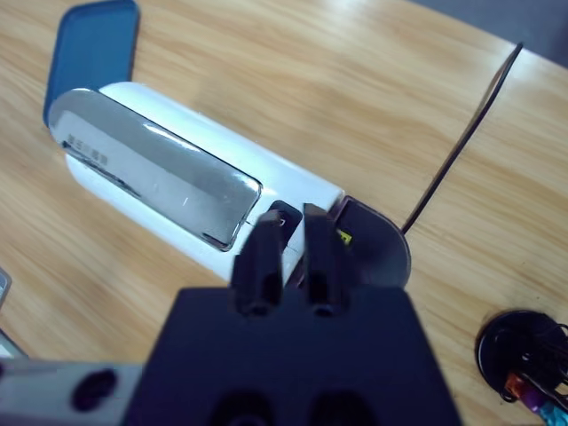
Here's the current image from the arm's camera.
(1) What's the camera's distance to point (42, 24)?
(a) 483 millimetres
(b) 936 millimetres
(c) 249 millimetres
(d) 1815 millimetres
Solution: (a) 483 millimetres
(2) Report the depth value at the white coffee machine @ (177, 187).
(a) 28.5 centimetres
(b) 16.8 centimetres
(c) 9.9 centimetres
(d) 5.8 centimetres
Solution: (b) 16.8 centimetres
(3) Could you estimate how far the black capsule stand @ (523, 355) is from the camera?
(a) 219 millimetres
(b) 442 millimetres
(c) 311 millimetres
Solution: (c) 311 millimetres
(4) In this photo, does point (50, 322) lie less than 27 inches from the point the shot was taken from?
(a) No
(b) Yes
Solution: (b) Yes
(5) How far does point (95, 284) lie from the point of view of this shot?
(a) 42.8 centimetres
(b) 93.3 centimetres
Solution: (a) 42.8 centimetres
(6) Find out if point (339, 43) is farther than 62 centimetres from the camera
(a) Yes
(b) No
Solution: (b) No
